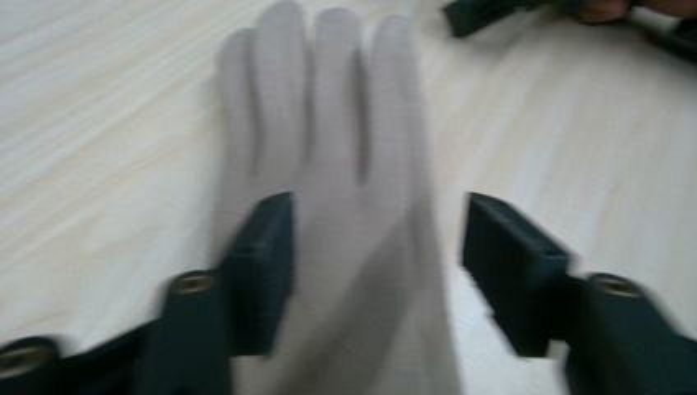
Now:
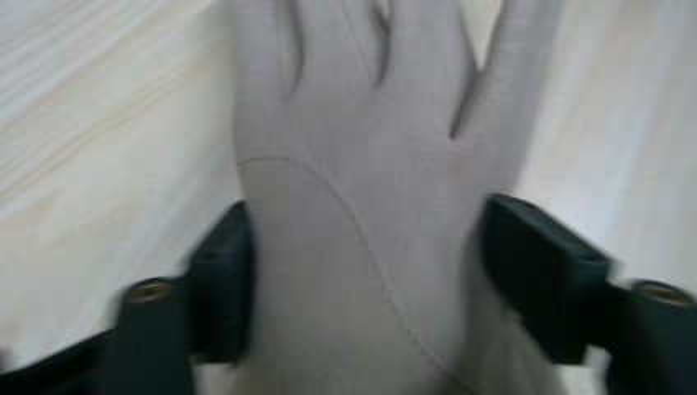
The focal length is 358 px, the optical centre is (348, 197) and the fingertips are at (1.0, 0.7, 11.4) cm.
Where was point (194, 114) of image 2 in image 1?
[204, 160]
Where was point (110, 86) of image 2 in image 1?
[142, 135]
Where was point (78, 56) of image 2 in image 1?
[117, 111]
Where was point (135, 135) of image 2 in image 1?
[160, 174]
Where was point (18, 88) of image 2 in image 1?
[70, 134]
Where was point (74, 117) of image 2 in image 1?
[113, 158]
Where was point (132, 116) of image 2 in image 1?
[158, 159]
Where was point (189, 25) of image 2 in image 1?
[199, 92]
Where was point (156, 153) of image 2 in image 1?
[175, 188]
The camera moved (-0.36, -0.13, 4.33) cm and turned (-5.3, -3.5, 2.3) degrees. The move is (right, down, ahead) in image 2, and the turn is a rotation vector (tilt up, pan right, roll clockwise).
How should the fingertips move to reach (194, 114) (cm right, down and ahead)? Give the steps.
Match in image 1: (204, 160)
Lens distortion: small
Corrected for the turn = (204, 160) rotated by (5.3, 3.5, -2.3) degrees = (225, 133)
Shift in x = 225 - 194 = 31 px
Pixels from centre = 225 - 348 = -123 px
Depth = (focal length · move right - pixels from centre · move ahead) / shift = (358 · (-0.36) - (-123) · 4.33) / 31 = (-128.88 - (-532.59)) / 31 = 403.71 / 31 = 13.0 cm
Right of the camera = (x - centre x) · depth / focal length = (194 - 348) · 13.0 / 358 = -5.6 cm
Down from the camera = (y - centre y) · depth / focal length = (114 - 197) · 13.0 / 358 = -3.0 cm
Offset = (right, down, depth) - fingertips = (-5.6, -3.0, 13.0) - (1.0, 0.7, 11.4) = (-6.6, -3.7, 1.6) cm
Would closing now pinch that exact spot? no
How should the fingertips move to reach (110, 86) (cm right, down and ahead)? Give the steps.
Match in image 1: (142, 135)
Lens distortion: small
Corrected for the turn = (142, 135) rotated by (5.3, 3.5, -2.3) degrees = (164, 111)
Shift in x = 164 - 110 = 54 px
Pixels from centre = 164 - 348 = -184 px
Depth = (focal length · move right - pixels from centre · move ahead) / shift = (358 · (-0.36) - (-184) · 4.33) / 54 = (-128.88 - (-796.72)) / 54 = 667.84 / 54 = 12.4 cm
Right of the camera = (x - centre x) · depth / focal length = (110 - 348) · 12.4 / 358 = -8.2 cm
Down from the camera = (y - centre y) · depth / focal length = (86 - 197) · 12.4 / 358 = -3.8 cm
Offset = (right, down, depth) - fingertips = (-8.2, -3.8, 12.4) - (1.0, 0.7, 11.4) = (-9.2, -4.5, 1.0) cm
Would closing now pinch that exact spot? no
